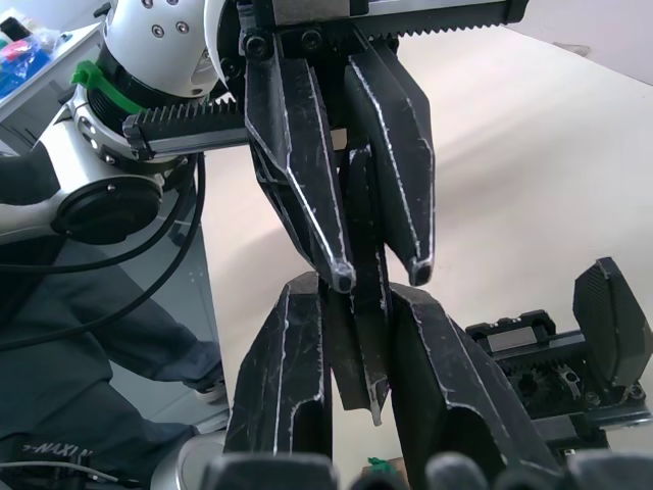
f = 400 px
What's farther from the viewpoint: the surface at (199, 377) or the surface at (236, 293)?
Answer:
surface at (199, 377)
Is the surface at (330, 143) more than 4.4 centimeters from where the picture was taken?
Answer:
Yes.
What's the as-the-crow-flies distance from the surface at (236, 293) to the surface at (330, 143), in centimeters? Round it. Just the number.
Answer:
28
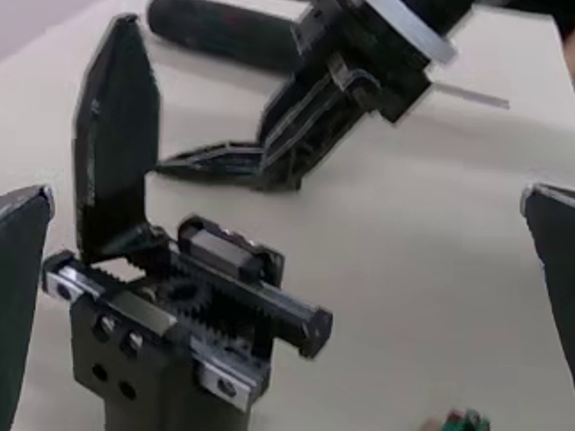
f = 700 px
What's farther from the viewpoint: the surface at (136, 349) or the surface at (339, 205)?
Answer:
surface at (339, 205)
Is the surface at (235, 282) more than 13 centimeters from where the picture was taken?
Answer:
Yes.
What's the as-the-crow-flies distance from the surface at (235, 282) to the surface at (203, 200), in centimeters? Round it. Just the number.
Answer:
15
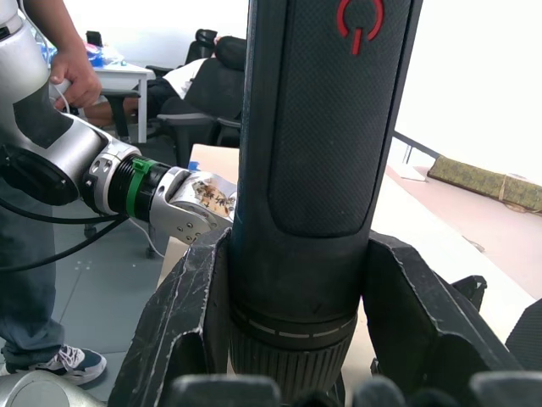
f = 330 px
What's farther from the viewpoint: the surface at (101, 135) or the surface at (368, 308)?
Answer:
surface at (101, 135)
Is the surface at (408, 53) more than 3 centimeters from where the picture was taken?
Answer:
Yes.
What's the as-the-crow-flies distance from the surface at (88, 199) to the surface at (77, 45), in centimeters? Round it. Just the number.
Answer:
43
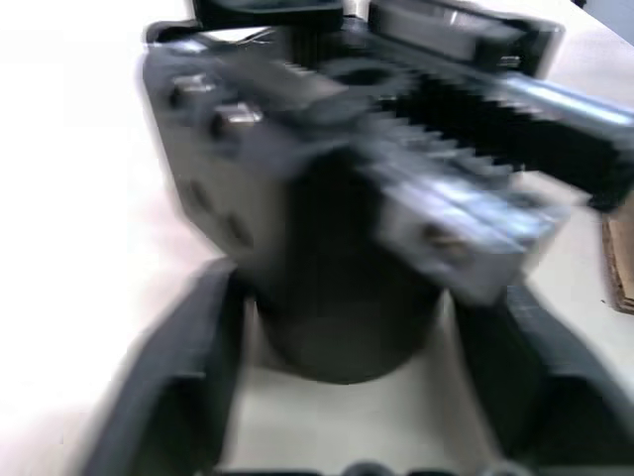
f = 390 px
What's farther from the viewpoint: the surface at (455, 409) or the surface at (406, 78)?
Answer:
surface at (455, 409)
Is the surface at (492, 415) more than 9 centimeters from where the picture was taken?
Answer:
No.
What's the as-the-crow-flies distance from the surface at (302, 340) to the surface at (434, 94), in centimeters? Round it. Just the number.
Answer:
5
